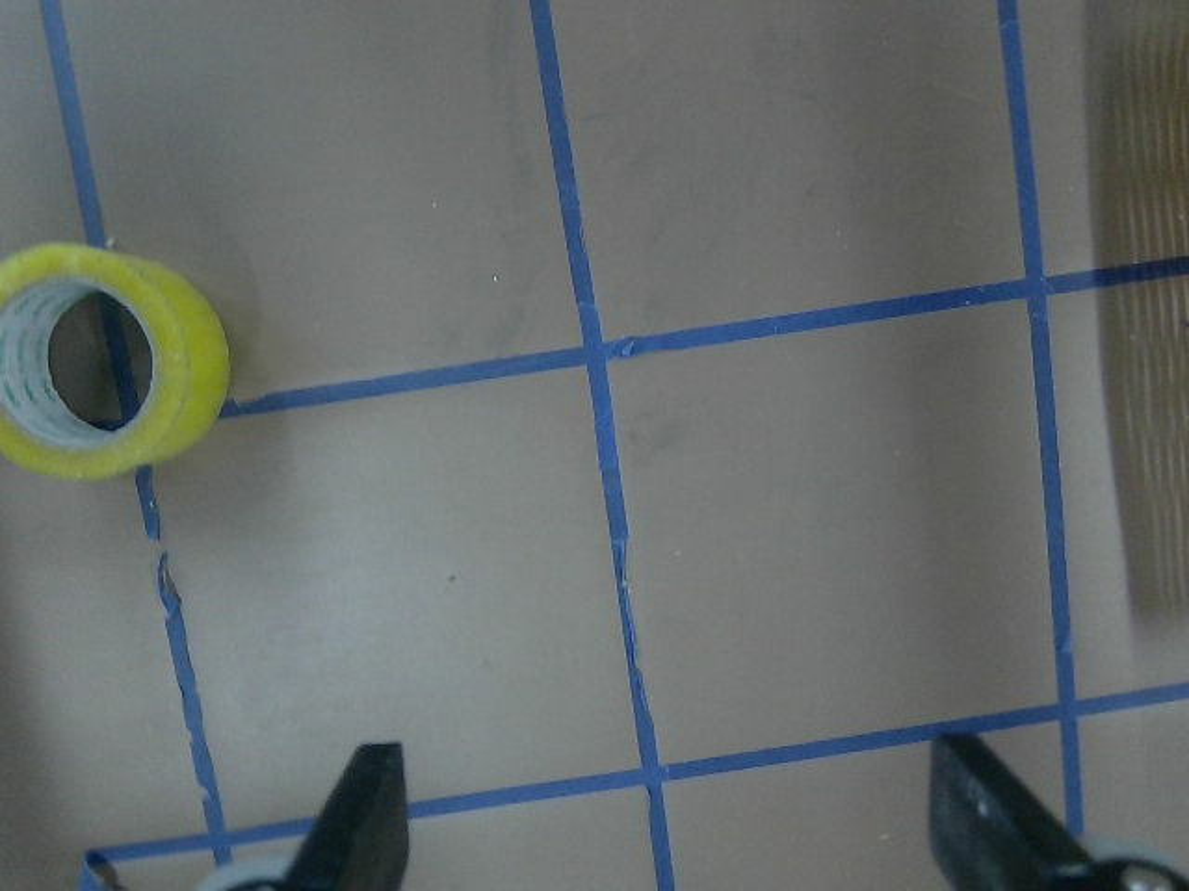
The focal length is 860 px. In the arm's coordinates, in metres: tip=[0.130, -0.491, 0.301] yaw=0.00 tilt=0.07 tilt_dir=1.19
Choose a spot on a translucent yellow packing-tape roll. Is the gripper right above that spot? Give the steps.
Translucent yellow packing-tape roll: at (47, 279)
Spot straight below the gripper: (608, 524)
Gap right in the image ~ -0.257 m
Gap up in the image ~ 0.130 m
Image right, in the arm's axes = (cos(yaw), sin(yaw)) = (cos(0.00), sin(0.00)) = (1.000, 0.000)
Image up, in the arm's axes = (-sin(yaw), cos(yaw)) = (0.000, 1.000)
Move = gap right * image right + gap up * image up = -0.257 * (1.000, 0.000) + 0.130 * (0.000, 1.000) = (-0.257, 0.130) m
New position = tip + move = (0.130, -0.491) + (-0.257, 0.130) = (-0.127, -0.361) m
Length of the move = sqrt((-0.257)**2 + 0.130**2) = 0.288 m
Lined up (within 0.02 m)? 0.288 >= 0.02, so no
